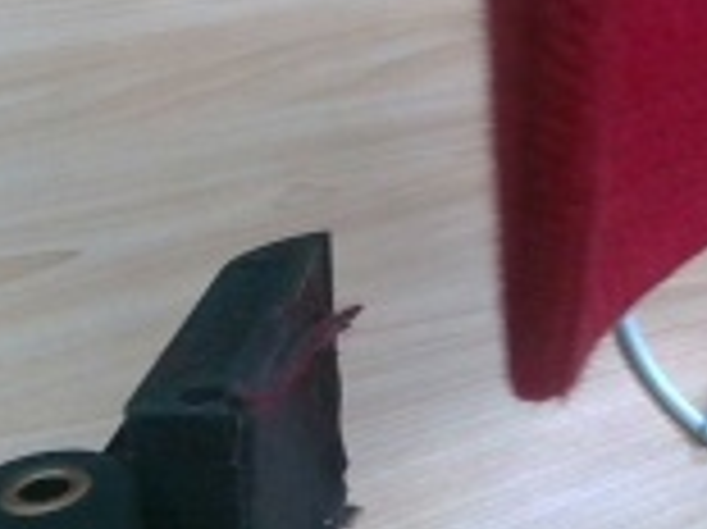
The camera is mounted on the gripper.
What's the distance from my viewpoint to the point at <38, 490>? From the lens, the point at <38, 490> is about 0.073 m away.
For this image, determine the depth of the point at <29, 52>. The point at <29, 52> lies at roughly 0.375 m from the camera.
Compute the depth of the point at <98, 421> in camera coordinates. Along the camera's viewing axis, the point at <98, 421> is 0.266 m out.
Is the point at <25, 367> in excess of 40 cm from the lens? no
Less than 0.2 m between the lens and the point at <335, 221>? no
